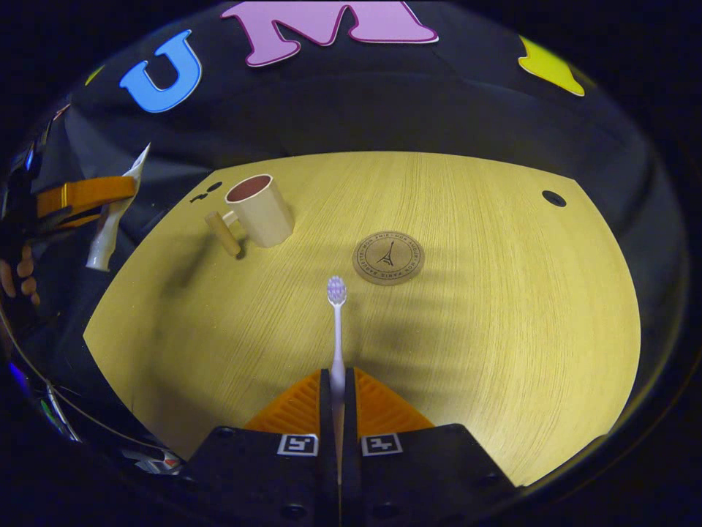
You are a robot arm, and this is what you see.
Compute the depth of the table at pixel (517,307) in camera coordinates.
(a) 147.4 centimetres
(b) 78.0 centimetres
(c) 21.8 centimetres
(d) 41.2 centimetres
c
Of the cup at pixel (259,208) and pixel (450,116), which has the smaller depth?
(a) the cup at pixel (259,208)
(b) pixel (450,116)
a
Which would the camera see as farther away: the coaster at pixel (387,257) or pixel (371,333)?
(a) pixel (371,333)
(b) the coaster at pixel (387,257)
b
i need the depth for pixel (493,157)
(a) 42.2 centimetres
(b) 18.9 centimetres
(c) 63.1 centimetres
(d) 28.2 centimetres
a
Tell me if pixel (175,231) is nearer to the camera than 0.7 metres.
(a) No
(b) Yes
b
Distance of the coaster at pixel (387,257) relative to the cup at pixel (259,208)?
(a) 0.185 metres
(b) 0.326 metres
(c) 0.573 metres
a
